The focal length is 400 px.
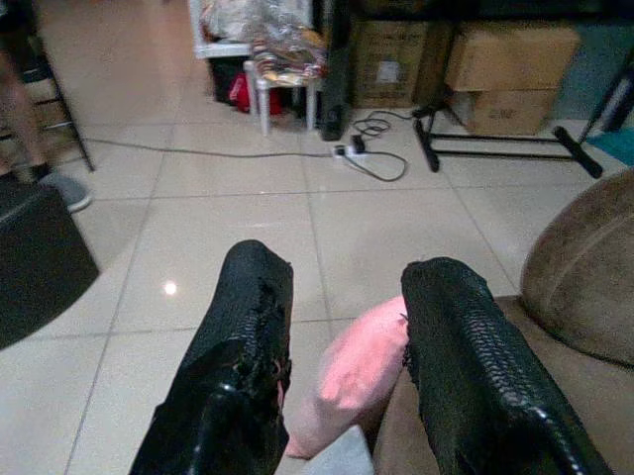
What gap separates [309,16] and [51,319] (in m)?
1.465

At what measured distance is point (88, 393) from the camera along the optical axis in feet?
3.041

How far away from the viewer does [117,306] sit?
108.9 cm

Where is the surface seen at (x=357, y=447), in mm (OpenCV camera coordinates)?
(50, 273, 520)

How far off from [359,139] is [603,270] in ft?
3.744

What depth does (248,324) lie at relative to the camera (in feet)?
0.215

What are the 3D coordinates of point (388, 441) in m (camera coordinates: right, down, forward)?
(0.092, 0.267, 0.524)

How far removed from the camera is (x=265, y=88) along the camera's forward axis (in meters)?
1.566

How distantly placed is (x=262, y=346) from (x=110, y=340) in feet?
3.648

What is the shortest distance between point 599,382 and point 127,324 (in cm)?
101.2

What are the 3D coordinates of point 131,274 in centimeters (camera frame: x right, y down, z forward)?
(-53.6, 11.4, 116.5)

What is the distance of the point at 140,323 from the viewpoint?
1056 mm

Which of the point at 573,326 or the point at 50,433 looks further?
the point at 50,433

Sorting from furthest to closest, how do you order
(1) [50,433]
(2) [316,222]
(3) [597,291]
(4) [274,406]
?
(2) [316,222]
(1) [50,433]
(3) [597,291]
(4) [274,406]

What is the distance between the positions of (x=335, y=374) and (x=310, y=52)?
4.103ft

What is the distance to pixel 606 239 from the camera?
527mm

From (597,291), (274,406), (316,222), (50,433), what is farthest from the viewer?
(316,222)

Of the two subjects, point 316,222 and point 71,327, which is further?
point 316,222

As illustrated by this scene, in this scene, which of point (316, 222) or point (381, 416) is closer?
point (381, 416)

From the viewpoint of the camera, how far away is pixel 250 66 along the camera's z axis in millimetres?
1660

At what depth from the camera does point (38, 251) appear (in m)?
0.961

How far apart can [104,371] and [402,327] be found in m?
0.732

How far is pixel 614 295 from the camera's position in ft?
1.761
